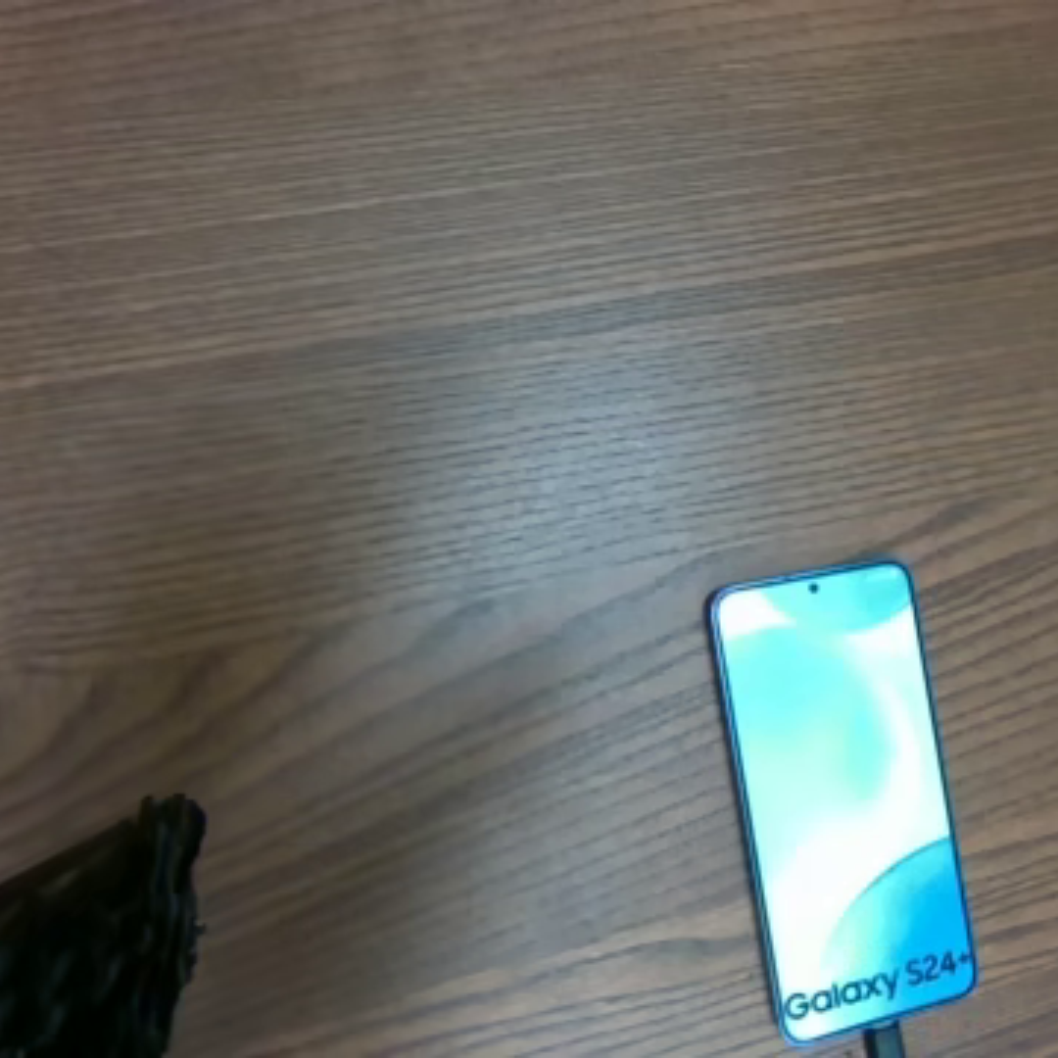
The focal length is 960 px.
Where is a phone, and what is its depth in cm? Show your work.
Location: (836, 736)
Edges: (744, 817), (944, 784)
Size in pixels = sqrt((944 - 744)^2 + (817 - 784)^2) = 203 px
Real size ≈ 7.2 cm
Depth = focal length * real size / size in pixels = 960 * 7.2 / 203 = 34.0 cm
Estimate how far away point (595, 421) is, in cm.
31.9
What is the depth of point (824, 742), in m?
0.323
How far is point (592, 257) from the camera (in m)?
0.322
